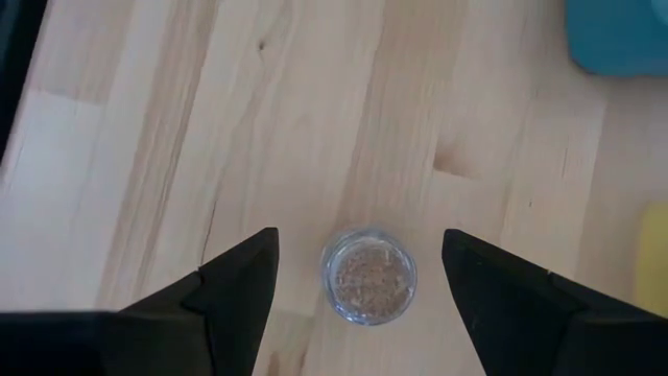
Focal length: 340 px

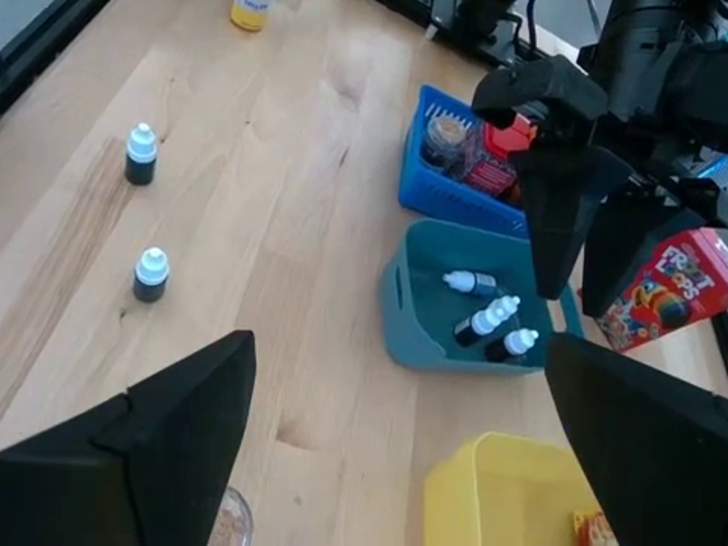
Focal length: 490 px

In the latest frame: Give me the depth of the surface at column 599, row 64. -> roughly 26.5 centimeters
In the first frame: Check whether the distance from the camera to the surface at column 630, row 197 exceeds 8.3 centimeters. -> yes
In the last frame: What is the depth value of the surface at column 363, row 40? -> roughly 55.2 centimeters
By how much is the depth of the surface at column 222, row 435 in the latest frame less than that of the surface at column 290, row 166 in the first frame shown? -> 10.4 centimeters
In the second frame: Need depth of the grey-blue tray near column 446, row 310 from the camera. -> roughly 40.8 centimeters
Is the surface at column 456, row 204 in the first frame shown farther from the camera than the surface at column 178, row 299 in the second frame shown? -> no
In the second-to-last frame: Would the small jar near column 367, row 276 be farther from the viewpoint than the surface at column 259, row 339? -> yes
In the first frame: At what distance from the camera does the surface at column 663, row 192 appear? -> roughly 19.9 centimeters
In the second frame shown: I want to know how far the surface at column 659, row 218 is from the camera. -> roughly 27.4 centimeters
